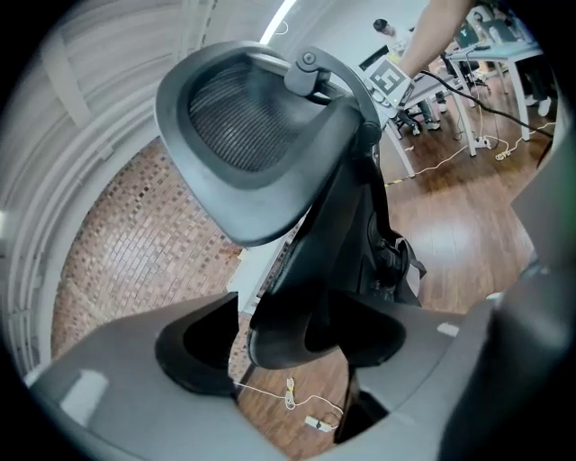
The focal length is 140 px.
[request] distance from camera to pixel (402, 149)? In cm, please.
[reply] Somewhere near 94.5 centimeters.
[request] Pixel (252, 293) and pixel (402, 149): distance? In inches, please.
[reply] Approximately 68.8 inches.
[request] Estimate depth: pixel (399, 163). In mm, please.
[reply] Its depth is about 1079 millimeters.
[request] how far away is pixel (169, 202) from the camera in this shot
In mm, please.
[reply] I'd estimate 1012 millimeters.
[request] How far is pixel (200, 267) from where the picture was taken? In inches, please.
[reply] Maybe 43.1 inches.
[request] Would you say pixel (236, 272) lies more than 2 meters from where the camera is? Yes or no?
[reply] no
